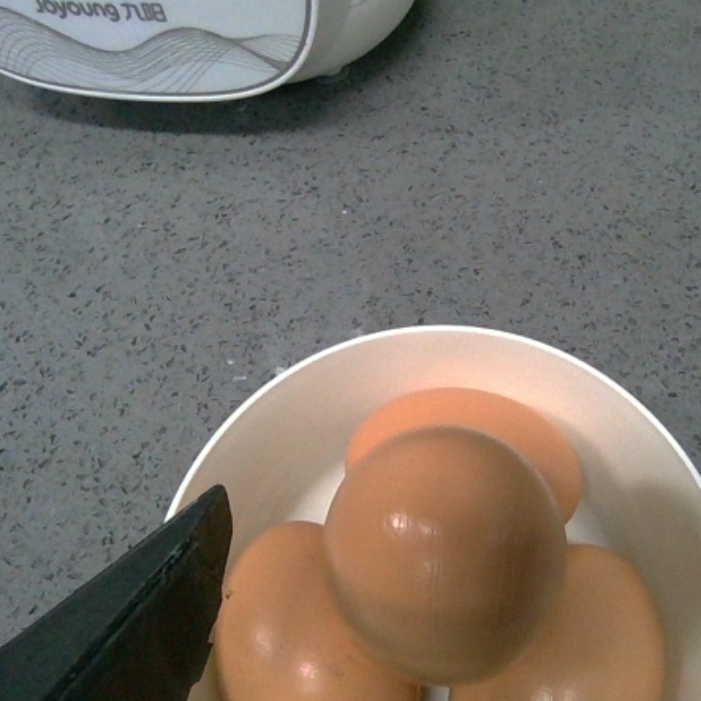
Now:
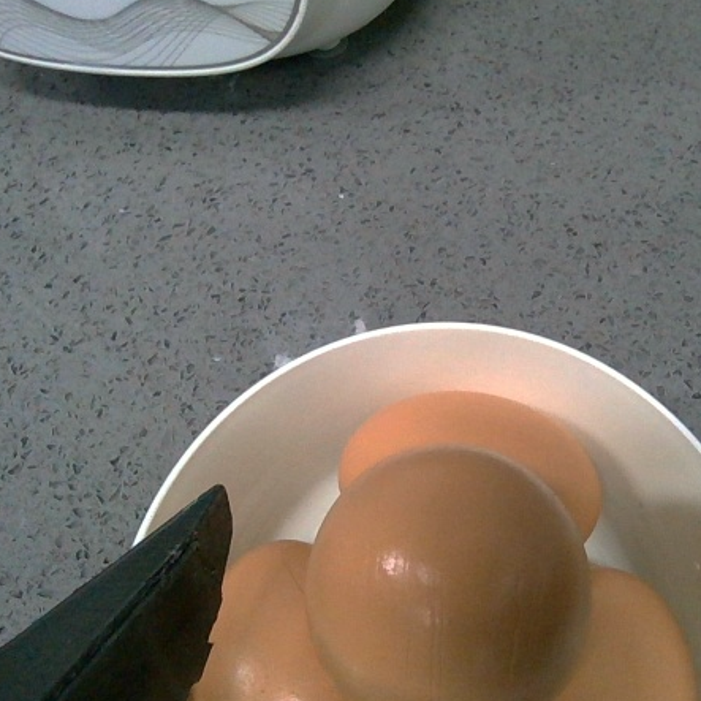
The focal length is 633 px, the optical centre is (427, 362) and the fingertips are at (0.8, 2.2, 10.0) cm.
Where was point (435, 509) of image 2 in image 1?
[434, 476]
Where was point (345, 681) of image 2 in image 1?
[357, 621]
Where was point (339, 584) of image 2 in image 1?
[352, 541]
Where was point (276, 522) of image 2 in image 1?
[287, 507]
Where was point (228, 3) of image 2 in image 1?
[242, 37]
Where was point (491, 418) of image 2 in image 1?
[482, 409]
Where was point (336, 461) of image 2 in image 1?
[341, 452]
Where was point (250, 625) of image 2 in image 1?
[267, 595]
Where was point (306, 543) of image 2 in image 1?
[315, 523]
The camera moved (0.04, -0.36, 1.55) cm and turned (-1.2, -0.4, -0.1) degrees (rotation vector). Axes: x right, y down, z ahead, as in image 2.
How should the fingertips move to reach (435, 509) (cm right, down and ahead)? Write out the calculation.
Match in image 1: (434, 476)
Lens distortion: small
Without the rotation = (434, 476) rotated by (1.2, 0.4, 0.1) degrees = (438, 462)
Disparity in y = 462 - 509 = -47 px
Pixels from centre = 462 - 362 = 100 px
Depth = (focal length * move down - pixels from centre * move ahead) / disparity = (633 * (-0.36) - 100 * 1.55) / (-47) = (-227.88 - 155) / (-47) = -382.88 / (-47) = 8.1 cm
Right of the camera = (x - centre x) * depth / focal length = (435 - 427) * 8.1 / 633 = 0.1 cm
Down from the camera = (y - centre y) * depth / focal length = (509 - 362) * 8.1 / 633 = 1.9 cm
Offset = (right, down, depth) - fingertips = (0.1, 1.9, 8.1) - (0.8, 2.2, 10.0) = (-0.7, -0.3, -1.9) cm
If I closed now, would that point be between the fingertips? maybe
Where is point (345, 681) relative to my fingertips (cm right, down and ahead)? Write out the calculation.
Match in image 1: (357, 621)
Lens distortion: small
Without the rotation = (357, 621) rotated by (1.2, 0.4, 0.1) degrees = (362, 605)
Disparity in y = 605 - 681 = -76 px
Pixels from centre = 605 - 362 = 243 px
Depth = (focal length * move down - pixels from centre * move ahead) / disparity = (633 * (-0.36) - 243 * 1.55) / (-76) = (-227.88 - 376.65) / (-76) = -604.53 / (-76) = 8.0 cm
Right of the camera = (x - centre x) * depth / focal length = (345 - 427) * 8.0 / 633 = -1.0 cm
Down from the camera = (y - centre y) * depth / focal length = (681 - 362) * 8.0 / 633 = 4.0 cm
Offset = (right, down, depth) - fingertips = (-1.0, 4.0, 8.0) - (0.8, 2.2, 10.0) = (-1.8, 1.8, -2.0) cm
If I closed now, would that point be between the fingertips? maybe
